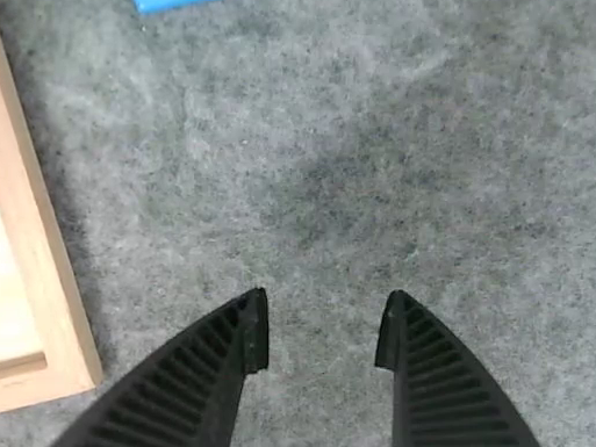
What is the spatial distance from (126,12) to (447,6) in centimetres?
8.8

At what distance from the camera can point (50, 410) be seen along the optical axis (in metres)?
0.16

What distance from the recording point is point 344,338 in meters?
0.16

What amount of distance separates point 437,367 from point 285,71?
88mm

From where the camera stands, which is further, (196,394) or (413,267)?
(413,267)

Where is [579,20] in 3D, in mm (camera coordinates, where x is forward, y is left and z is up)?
(149, -79, 57)

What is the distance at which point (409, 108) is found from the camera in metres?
0.15

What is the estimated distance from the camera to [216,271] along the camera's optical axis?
0.15 meters

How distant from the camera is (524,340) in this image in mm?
162

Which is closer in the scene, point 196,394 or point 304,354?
point 196,394

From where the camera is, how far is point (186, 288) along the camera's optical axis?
0.507 ft

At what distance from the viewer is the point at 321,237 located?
0.15 m

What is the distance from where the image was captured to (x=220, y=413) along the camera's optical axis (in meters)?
0.10

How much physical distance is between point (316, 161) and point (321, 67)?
2.6 cm

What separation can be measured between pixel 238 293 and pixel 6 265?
66 millimetres

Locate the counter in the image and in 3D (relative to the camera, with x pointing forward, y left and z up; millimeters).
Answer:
(447, 154), at (153, -43, 20)

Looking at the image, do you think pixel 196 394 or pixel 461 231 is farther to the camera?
pixel 461 231

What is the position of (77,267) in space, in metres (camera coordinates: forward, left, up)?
(0.153, 0.064, -0.013)
